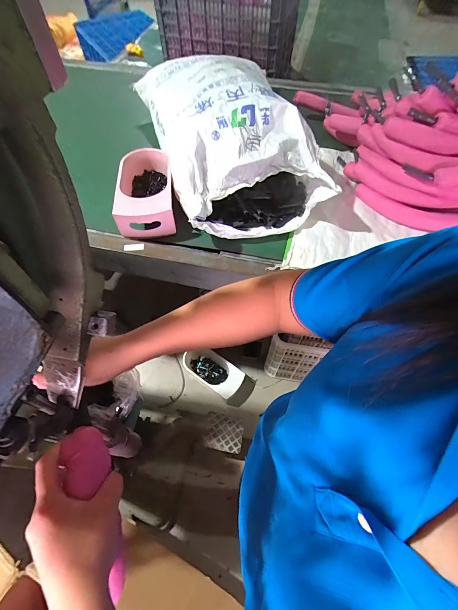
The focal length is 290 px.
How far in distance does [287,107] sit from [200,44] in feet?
3.653

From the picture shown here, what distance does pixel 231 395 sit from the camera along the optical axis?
54.66 inches

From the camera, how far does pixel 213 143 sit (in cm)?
73.1

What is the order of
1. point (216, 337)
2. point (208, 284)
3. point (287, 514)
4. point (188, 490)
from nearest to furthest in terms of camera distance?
point (287, 514) → point (216, 337) → point (208, 284) → point (188, 490)

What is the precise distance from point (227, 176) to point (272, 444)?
2.111 feet

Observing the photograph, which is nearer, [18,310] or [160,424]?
[18,310]

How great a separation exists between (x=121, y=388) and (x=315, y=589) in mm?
447

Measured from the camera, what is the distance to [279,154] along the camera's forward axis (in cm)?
72.8

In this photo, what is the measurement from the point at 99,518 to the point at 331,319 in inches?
11.58

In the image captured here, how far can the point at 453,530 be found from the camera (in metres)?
0.153

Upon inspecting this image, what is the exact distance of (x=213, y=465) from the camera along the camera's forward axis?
123.9cm

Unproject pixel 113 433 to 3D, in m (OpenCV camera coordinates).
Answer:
(-0.170, 0.189, 0.432)

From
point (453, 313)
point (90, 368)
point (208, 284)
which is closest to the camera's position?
point (453, 313)

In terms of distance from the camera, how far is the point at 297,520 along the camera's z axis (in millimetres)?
228

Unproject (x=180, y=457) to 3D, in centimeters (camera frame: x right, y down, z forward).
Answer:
(-20.0, 63.6, 122.4)

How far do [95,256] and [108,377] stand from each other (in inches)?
21.15

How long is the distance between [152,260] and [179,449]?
2.810 ft

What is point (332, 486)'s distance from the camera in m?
0.211

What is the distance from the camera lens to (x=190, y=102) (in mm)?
820

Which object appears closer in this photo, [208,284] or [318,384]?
[318,384]

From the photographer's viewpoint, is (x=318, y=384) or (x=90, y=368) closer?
(x=318, y=384)

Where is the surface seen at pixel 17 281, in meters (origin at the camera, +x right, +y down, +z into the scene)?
(-0.127, -0.014, 0.177)

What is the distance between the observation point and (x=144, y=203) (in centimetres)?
75.5
